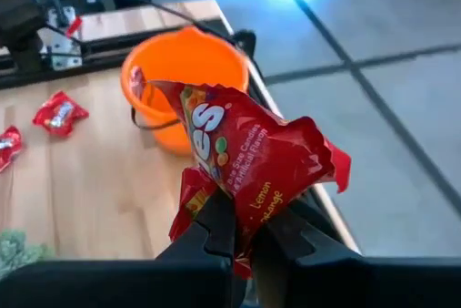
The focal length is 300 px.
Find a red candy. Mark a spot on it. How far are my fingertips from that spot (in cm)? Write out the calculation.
Where the fingertips would meet: at (247, 200), depth ~ 10.9 cm
Red candy: at (61, 111), depth ~ 48.9 cm
Forward = object depth - fingertip depth = 48.9 - 10.9 = 38.0 cm
Right of the fingertips ~ -27.1 cm
Down from the fingertips ~ -8.2 cm
Total distance = sqrt(forward**2 + right**2 + down**2) = sqrt(38.0**2 + (-27.1)**2 + (-8.2)**2) = 47.4 cm
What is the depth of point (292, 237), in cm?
6.7
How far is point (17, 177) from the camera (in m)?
0.44
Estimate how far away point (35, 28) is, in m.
0.48
